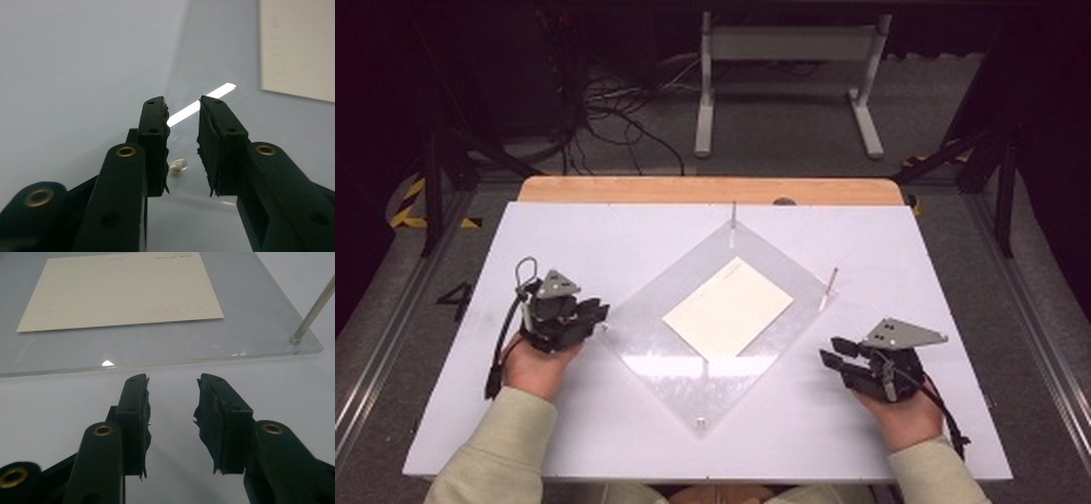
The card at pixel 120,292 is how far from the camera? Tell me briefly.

Measured from the camera, the card at pixel 120,292 is 233 millimeters away.

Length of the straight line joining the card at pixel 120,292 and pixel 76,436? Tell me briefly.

The distance of the card at pixel 120,292 from pixel 76,436 is about 156 millimeters.

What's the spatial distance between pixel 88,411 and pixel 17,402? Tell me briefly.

From pixel 88,411 to pixel 17,402 it is 53 millimeters.

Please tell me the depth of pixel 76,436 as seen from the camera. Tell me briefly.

Relative to the camera, pixel 76,436 sits at a depth of 142 millimeters.

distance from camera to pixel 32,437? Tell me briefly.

The camera is separated from pixel 32,437 by 140 millimeters.

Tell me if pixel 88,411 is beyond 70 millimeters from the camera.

yes

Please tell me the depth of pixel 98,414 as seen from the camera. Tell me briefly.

Pixel 98,414 is at a depth of 151 millimeters.

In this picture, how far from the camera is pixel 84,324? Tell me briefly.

Looking through the camera, pixel 84,324 is about 203 millimeters away.

